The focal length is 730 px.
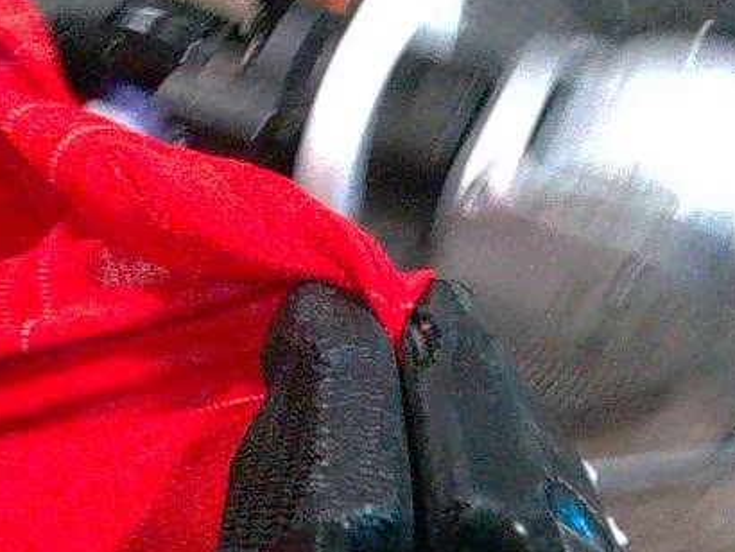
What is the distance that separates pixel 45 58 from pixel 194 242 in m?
0.091

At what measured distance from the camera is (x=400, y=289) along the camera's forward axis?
0.289ft

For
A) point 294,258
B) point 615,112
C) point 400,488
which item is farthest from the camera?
point 615,112

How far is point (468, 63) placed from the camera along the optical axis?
0.142 meters

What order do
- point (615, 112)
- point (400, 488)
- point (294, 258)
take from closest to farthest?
point (400, 488) → point (294, 258) → point (615, 112)

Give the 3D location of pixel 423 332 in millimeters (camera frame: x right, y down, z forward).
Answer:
(6, 6, 80)

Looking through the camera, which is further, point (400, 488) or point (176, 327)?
point (176, 327)

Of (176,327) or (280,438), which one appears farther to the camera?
(176,327)

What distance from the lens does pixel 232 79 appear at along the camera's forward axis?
152mm

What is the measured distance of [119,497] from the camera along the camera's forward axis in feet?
0.330

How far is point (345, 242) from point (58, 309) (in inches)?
1.92

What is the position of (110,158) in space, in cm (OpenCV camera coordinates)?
(-3.8, -1.7, 10.5)

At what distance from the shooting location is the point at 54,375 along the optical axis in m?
0.109

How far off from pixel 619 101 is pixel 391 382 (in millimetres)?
87

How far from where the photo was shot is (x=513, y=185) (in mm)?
133

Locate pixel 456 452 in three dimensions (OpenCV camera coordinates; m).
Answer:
(0.008, 0.015, 0.065)

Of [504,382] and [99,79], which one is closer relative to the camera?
[504,382]

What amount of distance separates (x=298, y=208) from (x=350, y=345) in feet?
0.083

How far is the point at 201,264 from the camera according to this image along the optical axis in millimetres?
98

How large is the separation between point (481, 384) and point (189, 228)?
45 millimetres

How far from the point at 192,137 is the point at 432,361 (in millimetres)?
100

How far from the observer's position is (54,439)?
4.23 inches

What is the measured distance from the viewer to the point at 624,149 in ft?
0.430
